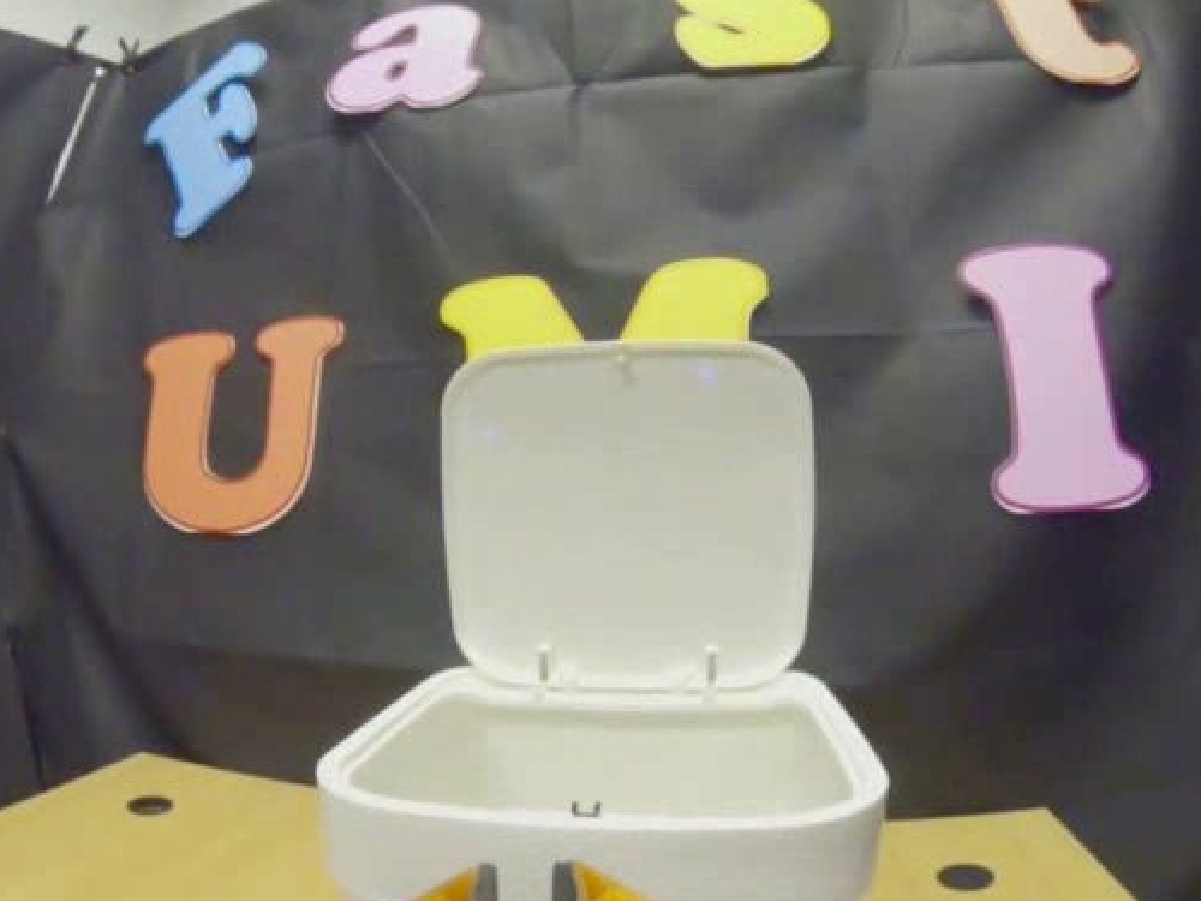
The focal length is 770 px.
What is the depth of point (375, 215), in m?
0.855
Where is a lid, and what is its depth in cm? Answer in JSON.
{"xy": [628, 448], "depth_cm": 39.5}
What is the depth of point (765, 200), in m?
0.714
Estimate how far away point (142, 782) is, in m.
0.827
